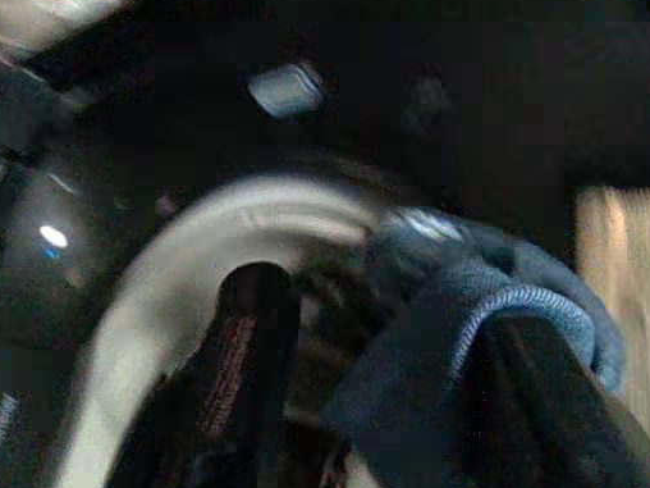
Where along the depth axis is point (413, 434), counting from the camera?
Answer:
8.8 centimetres.
Let me know the depth of point (229, 296).
Answer:
8.5 centimetres.
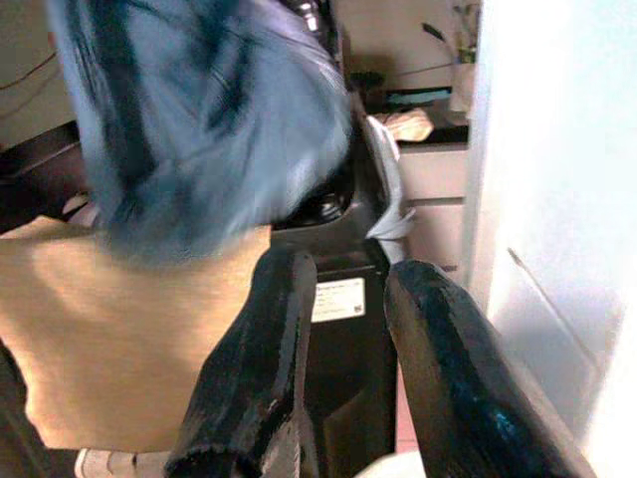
Where along the depth axis is point (593, 412), counting from the camera?
Answer:
20.4 centimetres.
Let me know the depth of point (368, 299).
Answer:
43.6 centimetres.
